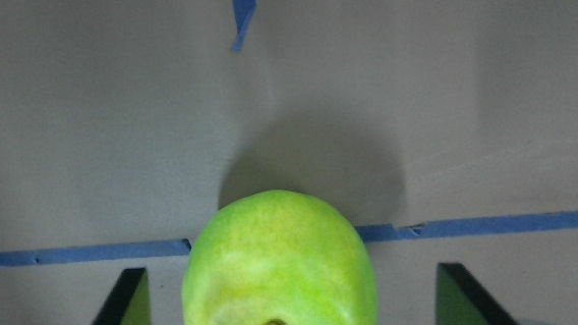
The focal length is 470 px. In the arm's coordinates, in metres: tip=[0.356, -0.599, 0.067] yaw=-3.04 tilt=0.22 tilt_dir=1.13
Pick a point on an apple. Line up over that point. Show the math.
Apple: pixel (280, 275)
Going straight down, the gripper lands at: (291, 240)
Error right in the picture ≈ -0.004 m
Error up in the picture ≈ -0.011 m
Picture right, in the arm's axes = (cos(yaw), sin(yaw)) = (cos(-3.04), sin(-3.04)) = (-0.995, -0.101)
Picture up, in the arm's axes = (-sin(yaw), cos(yaw)) = (0.101, -0.995)
Move = error right × picture right + error up × picture up = -0.004 × (-0.995, -0.101) + (-0.011) × (0.101, -0.995) = (0.003, 0.011) m
Goal = tip + move = (0.356, -0.599) + (0.003, 0.011) = (0.359, -0.588) m
Distance to move = √(0.003² + 0.011²) = 0.011 m
Lined up to begin with (within 0.02 m)? 0.011 < 0.02, so yes
